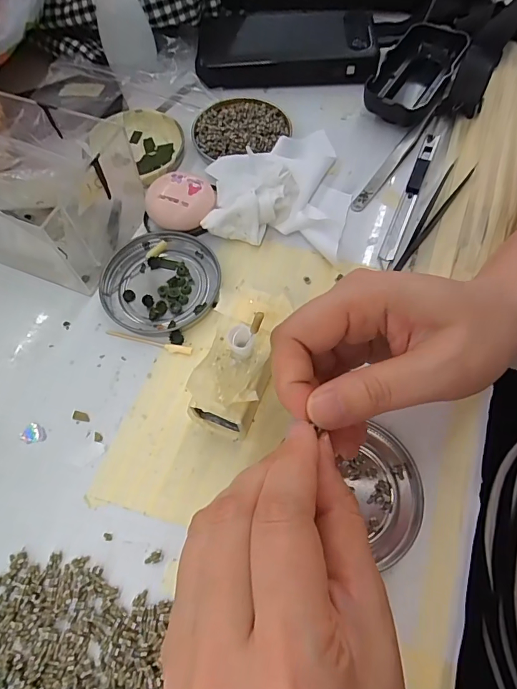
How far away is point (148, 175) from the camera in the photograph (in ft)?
1.061

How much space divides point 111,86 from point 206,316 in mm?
251

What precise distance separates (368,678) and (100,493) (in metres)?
0.167

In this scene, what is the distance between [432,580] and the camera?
21.9 centimetres

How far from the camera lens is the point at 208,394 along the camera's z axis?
220 millimetres

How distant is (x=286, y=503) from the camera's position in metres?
0.127

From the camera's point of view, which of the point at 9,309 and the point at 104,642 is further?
the point at 9,309

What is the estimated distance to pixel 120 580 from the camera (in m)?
0.218

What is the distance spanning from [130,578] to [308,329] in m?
0.158

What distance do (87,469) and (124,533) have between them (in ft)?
0.139

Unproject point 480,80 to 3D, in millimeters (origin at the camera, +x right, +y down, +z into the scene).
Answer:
(179, -213, 345)

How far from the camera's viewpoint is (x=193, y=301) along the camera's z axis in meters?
0.287

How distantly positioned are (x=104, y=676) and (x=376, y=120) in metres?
0.412

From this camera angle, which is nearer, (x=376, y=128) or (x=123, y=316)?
(x=123, y=316)

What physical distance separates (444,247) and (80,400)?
0.856ft

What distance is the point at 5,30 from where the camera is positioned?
0.332 m

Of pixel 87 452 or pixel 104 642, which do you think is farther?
pixel 87 452

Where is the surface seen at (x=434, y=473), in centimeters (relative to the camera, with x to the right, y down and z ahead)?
(9.8, 7.2, 23.9)

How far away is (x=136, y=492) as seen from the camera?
237mm

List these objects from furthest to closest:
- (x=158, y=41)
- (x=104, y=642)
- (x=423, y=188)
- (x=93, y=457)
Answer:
(x=158, y=41)
(x=423, y=188)
(x=93, y=457)
(x=104, y=642)

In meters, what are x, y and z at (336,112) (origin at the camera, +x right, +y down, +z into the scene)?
(0.067, -0.199, 0.367)

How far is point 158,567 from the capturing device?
0.722ft

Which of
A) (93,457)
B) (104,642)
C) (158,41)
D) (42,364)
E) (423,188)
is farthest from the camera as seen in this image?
(158,41)
